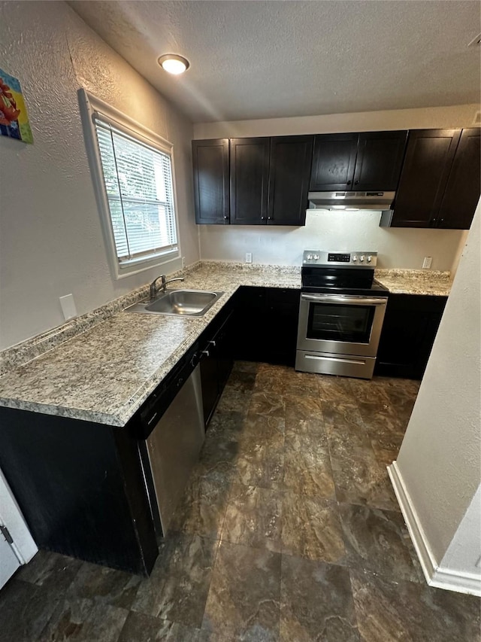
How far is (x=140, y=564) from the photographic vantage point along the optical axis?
111 centimetres

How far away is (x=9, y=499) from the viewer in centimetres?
110

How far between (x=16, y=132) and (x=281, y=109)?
2.24m

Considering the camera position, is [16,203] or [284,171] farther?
[284,171]

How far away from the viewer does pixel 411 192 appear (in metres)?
2.31

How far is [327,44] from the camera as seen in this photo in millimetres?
1479

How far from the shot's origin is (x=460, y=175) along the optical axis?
7.20 ft

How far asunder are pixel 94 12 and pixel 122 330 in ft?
5.22

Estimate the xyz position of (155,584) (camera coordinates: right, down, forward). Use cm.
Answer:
(-38, 118, 113)

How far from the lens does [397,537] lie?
1.31 m

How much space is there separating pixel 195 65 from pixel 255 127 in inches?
45.6

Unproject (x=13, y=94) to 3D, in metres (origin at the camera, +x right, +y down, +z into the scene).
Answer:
(-0.92, -0.92, 1.03)

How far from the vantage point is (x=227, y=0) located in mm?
1177

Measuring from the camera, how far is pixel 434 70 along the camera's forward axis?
67.6 inches

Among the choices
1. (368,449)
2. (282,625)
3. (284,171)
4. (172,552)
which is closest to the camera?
(282,625)

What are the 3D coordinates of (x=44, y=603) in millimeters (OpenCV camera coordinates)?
(-828, 1192, 1068)

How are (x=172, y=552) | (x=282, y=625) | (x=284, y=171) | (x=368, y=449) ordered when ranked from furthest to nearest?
(x=284, y=171) > (x=368, y=449) > (x=172, y=552) > (x=282, y=625)

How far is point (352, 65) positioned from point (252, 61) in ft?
2.19

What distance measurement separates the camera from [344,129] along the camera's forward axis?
2.51 m

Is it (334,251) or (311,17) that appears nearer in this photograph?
(311,17)

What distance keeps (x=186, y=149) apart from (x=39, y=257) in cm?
210

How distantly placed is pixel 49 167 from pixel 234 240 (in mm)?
2063

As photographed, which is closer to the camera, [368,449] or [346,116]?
[368,449]
